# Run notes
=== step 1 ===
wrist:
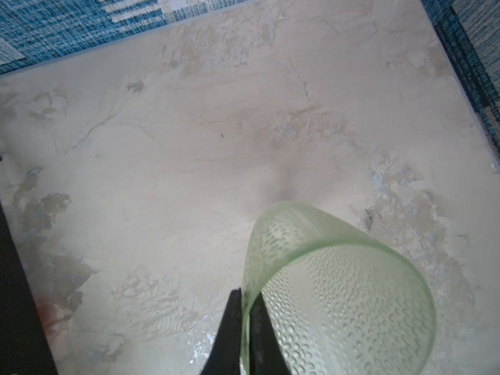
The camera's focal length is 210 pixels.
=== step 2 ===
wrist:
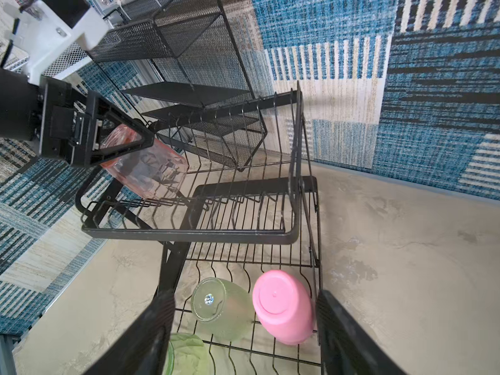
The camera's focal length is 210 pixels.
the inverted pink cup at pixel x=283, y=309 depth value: 24.8 cm
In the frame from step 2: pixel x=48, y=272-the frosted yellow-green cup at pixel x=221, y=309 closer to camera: the frosted yellow-green cup at pixel x=221, y=309
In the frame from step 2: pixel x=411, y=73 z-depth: 31.8 cm
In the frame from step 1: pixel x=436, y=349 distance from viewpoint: 20.3 cm
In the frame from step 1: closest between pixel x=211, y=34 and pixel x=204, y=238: pixel x=204, y=238
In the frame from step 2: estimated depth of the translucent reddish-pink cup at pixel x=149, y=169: 27.8 cm
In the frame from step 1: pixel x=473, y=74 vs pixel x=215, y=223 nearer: pixel x=215, y=223
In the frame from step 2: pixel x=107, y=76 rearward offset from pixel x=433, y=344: 29.1 cm
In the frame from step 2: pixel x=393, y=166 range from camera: 44.4 cm
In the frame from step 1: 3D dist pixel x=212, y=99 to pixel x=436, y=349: 33.4 cm
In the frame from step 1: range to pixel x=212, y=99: 25.7 cm
